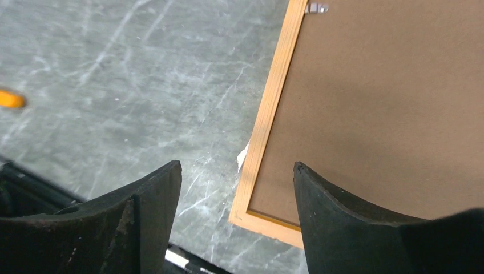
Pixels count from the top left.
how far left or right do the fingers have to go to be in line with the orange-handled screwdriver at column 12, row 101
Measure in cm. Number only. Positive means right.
-25.4
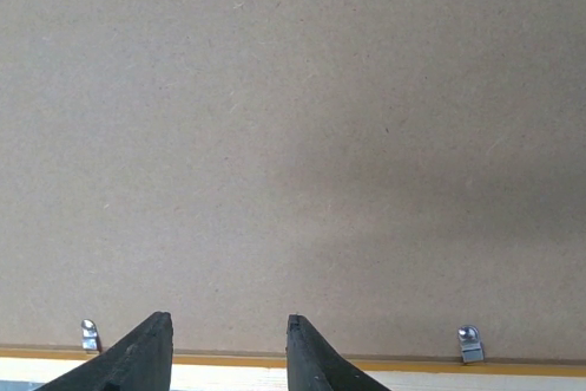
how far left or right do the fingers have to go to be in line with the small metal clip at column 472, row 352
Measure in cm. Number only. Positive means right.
+10.3
